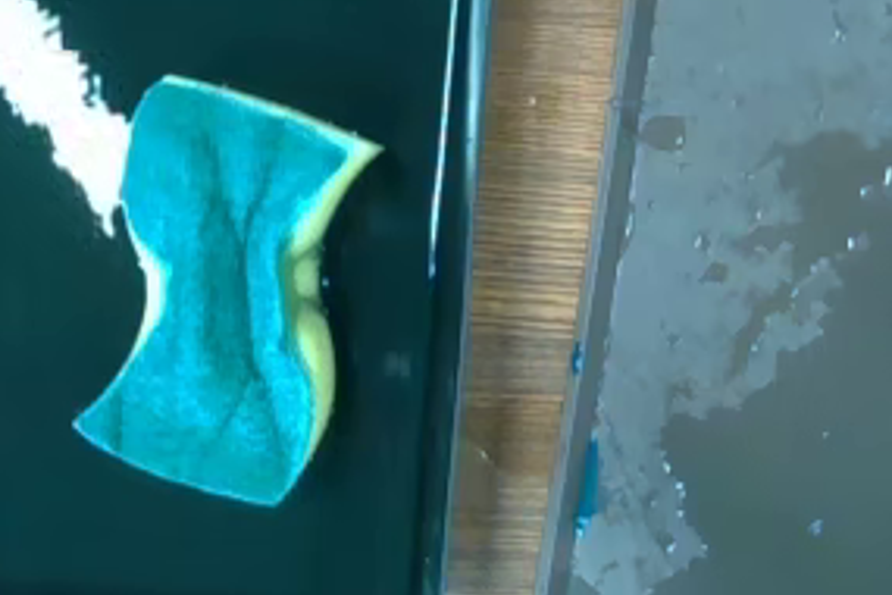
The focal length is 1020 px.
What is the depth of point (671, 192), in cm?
32.9
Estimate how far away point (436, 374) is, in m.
0.322
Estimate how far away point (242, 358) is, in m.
0.293
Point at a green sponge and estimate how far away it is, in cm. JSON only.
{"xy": [211, 411], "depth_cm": 29.4}
